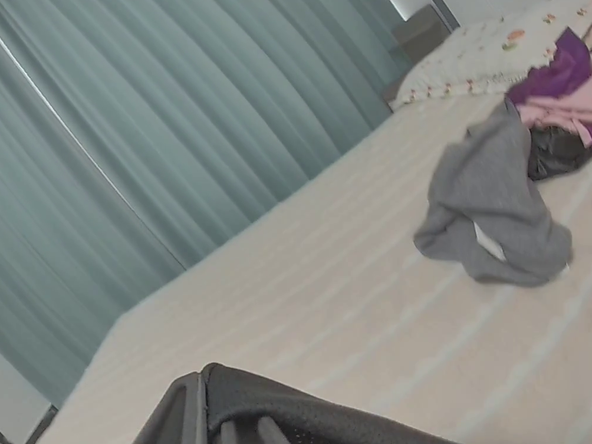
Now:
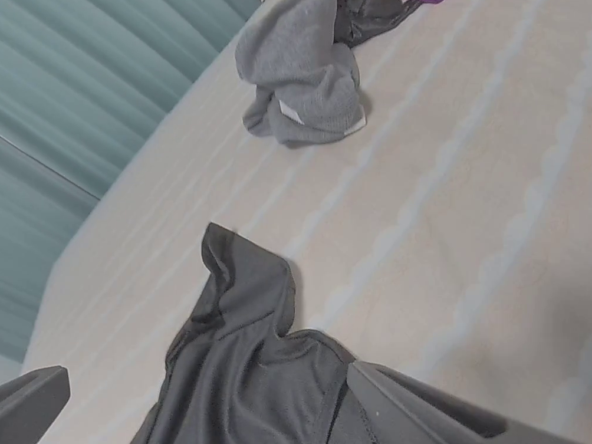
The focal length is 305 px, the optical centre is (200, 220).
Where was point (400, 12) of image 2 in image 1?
[581, 155]
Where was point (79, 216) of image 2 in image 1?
[162, 278]
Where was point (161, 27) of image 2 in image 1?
[288, 115]
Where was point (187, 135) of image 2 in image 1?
[318, 232]
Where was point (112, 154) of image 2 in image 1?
[210, 226]
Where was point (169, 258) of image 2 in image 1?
[308, 372]
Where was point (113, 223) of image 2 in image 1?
[211, 301]
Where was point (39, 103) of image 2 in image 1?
[153, 157]
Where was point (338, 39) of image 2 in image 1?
[524, 173]
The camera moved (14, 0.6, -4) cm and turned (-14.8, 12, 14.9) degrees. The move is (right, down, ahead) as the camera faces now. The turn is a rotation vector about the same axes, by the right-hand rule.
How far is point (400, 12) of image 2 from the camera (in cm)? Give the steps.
In image 1: (581, 155)
Lens distortion: too large to triangulate
Estimated depth ≈ 31.7 cm
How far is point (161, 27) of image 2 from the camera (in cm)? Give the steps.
In image 1: (288, 115)
Lens distortion: too large to triangulate
Estimated depth ≈ 128.8 cm
